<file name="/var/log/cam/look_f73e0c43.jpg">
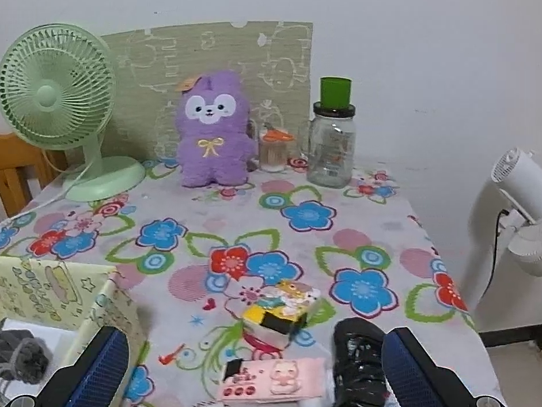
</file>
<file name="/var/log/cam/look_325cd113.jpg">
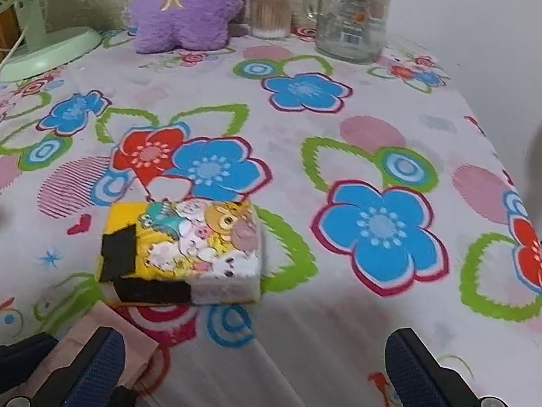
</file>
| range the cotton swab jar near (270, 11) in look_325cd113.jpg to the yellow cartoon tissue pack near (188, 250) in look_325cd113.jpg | 381 millimeters. |
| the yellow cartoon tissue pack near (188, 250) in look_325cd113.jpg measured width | 50 millimeters. |
